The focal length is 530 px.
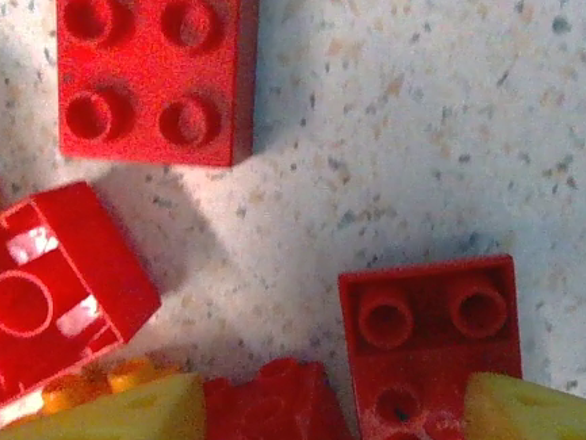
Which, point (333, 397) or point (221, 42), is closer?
point (221, 42)

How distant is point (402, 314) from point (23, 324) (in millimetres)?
72

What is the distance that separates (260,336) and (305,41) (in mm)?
65

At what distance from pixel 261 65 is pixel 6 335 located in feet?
0.24

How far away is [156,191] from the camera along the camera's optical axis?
116mm

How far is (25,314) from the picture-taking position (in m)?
0.11

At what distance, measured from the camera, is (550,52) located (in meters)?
0.10

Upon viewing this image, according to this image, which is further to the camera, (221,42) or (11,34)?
(11,34)

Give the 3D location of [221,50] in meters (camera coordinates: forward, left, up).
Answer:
(0.089, 0.012, 0.029)

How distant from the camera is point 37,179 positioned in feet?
0.39

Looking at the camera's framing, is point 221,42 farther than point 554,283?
No

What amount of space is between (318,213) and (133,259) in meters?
0.04

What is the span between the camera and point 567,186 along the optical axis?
10.5 centimetres

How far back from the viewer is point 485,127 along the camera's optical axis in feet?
0.34

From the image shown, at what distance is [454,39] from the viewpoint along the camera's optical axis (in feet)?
0.33

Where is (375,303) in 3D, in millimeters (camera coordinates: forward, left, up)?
(94, -15, -15)

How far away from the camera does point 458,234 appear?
11.0 cm

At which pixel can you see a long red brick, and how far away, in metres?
[157,15], 0.085 metres
